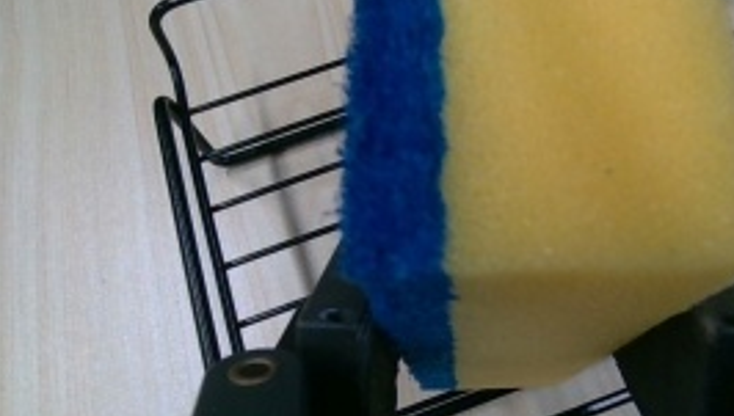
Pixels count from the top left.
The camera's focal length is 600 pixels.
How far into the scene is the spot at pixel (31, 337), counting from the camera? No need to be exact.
about 21 centimeters
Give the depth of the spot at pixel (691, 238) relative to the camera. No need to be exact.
about 4 centimeters
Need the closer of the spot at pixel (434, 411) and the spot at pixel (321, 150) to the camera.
the spot at pixel (434, 411)
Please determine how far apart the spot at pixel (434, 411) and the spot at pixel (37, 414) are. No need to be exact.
about 12 centimeters
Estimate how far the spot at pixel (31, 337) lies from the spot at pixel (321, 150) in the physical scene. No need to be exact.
about 11 centimeters
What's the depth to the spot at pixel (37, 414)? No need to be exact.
about 20 centimeters
